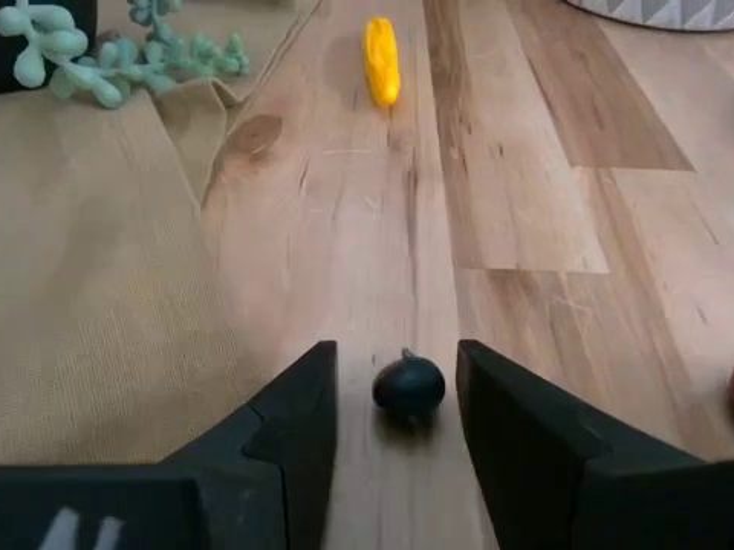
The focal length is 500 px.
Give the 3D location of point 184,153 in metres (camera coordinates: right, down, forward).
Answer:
(-0.059, -0.039, 0.159)

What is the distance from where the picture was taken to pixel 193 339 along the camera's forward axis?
11.5 cm

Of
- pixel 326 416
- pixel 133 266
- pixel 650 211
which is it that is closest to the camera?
pixel 326 416

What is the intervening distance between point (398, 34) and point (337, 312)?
0.167 meters

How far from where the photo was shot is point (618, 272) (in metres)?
0.138

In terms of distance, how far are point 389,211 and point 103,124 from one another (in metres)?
0.100

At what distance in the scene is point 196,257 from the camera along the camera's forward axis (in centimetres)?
13.1

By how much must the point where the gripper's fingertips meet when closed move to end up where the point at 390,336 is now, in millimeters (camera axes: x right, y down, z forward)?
(-2, -4, 12)

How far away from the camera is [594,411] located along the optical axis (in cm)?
7.2

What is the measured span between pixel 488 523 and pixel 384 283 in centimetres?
6.2

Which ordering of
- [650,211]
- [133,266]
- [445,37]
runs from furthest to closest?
[445,37] > [650,211] > [133,266]

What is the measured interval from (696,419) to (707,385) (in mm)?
11

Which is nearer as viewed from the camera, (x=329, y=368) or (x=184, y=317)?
(x=329, y=368)

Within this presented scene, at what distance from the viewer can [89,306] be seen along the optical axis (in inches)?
4.68

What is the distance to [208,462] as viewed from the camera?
5.8cm

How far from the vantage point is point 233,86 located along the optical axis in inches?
7.55

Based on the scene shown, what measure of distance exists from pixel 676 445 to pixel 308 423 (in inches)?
3.28

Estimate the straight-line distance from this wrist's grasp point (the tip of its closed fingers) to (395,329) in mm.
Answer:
14

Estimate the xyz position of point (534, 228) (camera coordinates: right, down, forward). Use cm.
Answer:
(5.0, -1.4, 14.8)

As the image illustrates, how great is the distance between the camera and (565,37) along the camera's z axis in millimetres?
239

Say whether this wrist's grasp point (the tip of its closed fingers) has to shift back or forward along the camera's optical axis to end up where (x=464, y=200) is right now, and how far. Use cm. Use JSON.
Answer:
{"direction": "forward", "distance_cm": 4.6}

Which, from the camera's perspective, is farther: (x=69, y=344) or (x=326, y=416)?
(x=69, y=344)

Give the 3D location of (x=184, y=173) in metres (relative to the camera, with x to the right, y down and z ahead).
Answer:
(-0.057, -0.031, 0.151)

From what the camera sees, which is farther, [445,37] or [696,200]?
[445,37]

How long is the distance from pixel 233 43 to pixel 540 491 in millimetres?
190

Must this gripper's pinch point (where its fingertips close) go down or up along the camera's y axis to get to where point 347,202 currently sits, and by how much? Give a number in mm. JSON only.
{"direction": "up", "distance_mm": 41}

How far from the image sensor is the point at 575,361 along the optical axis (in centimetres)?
11.8
